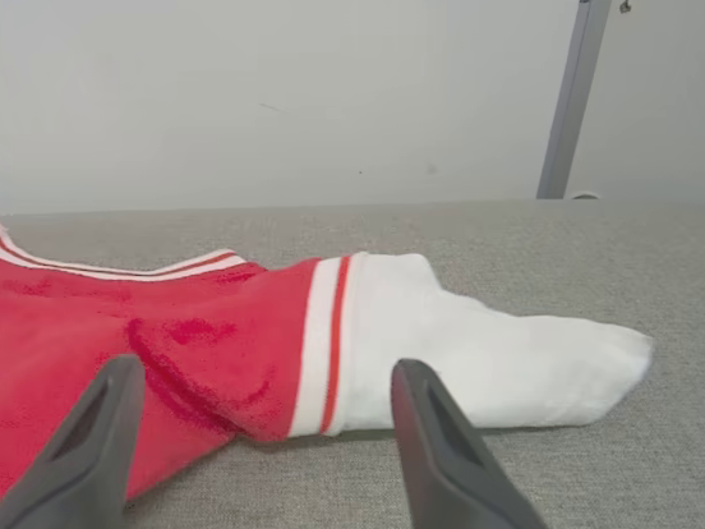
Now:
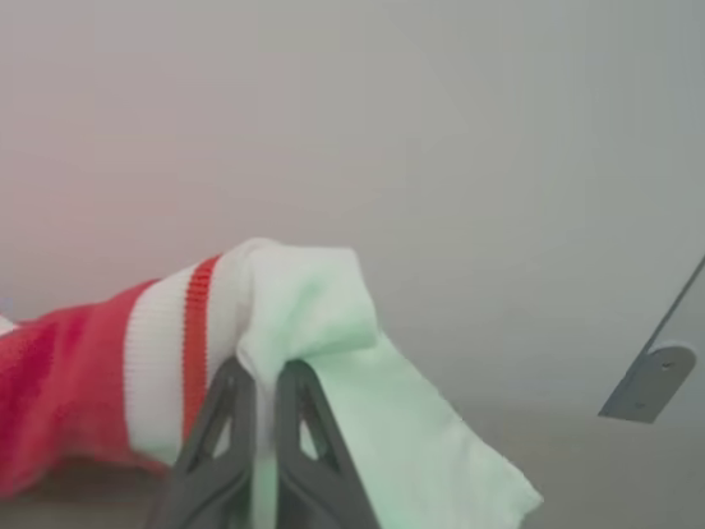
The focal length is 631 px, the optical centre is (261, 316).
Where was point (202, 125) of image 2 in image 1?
[160, 50]
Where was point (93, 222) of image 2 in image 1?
[89, 144]
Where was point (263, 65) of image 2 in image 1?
out of view
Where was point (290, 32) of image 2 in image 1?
out of view
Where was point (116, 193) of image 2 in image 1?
[104, 116]
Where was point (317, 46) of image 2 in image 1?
out of view
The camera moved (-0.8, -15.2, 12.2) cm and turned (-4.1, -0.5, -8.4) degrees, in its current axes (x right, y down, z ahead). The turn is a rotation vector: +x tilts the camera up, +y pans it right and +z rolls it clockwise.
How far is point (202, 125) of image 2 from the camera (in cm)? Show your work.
Match in image 1: (160, 50)
Lens distortion: small
Corrected for the turn = (160, 50) rotated by (4.1, 0.5, 8.4) degrees = (207, -17)
Shift in y = -17 - 125 = -142 px
Pixels from centre = -17 - 316 = -333 px
Depth = (focal length × move down - pixels from centre × move ahead) / shift = (631 × (-15.2) - (-333) × 12.2) / (-142) = (-9591.2 - (-4062.6)) / (-142) = -5528.6 / (-142) = 38.9 cm
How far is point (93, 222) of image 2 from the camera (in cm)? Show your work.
Match in image 1: (89, 144)
Lens distortion: small
Corrected for the turn = (89, 144) rotated by (4.1, 0.5, 8.4) degrees = (122, 71)
Shift in y = 71 - 222 = -151 px
Pixels from centre = 71 - 316 = -245 px
Depth = (focal length × move down - pixels from centre × move ahead) / shift = (631 × (-15.2) - (-245) × 12.2) / (-151) = (-9591.2 - (-2989)) / (-151) = -6602.2 / (-151) = 43.7 cm
